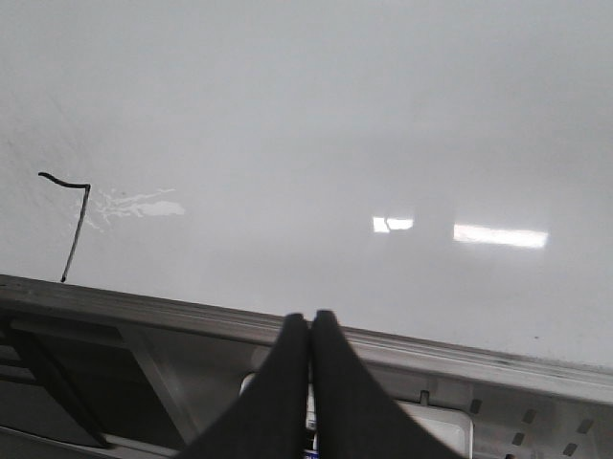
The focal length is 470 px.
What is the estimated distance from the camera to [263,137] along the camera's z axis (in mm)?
299

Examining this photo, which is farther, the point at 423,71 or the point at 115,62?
the point at 115,62

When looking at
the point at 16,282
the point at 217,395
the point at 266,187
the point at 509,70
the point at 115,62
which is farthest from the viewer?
the point at 217,395

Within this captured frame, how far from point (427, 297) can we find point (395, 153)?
8.8 centimetres

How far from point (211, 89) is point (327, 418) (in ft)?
0.888

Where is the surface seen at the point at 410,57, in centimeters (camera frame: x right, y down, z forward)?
(5.8, -9.4, 27.4)

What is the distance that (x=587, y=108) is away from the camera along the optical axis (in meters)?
0.253

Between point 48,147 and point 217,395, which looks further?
point 217,395

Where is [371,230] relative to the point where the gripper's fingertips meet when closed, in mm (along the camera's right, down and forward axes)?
(36, -25, 169)

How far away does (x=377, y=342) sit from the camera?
0.945ft

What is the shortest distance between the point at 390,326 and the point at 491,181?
105 mm

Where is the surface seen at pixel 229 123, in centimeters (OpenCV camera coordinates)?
(-5.3, -6.2, 30.4)

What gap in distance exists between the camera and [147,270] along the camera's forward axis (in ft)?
1.064

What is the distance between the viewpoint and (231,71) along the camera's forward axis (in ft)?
0.990

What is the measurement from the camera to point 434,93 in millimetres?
272

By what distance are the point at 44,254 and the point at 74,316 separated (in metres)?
0.050

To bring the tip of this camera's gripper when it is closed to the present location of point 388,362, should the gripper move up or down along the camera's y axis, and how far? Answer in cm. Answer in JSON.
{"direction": "down", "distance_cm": 5.5}

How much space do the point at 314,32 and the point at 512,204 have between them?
0.508 ft

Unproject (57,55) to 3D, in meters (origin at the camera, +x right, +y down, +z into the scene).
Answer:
(-0.177, -0.115, 0.332)

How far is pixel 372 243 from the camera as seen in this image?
28.6 cm

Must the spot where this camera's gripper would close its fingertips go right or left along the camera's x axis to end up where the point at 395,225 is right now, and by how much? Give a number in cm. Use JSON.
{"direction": "right", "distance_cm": 5.0}

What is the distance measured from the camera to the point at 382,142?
0.281 metres

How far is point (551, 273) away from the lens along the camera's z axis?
26.3 cm

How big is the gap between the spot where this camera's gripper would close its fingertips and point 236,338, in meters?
0.200

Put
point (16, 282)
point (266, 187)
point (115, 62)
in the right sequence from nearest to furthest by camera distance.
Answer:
point (266, 187) < point (115, 62) < point (16, 282)

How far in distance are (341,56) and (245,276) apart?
0.151 meters

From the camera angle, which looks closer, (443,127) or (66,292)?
(443,127)
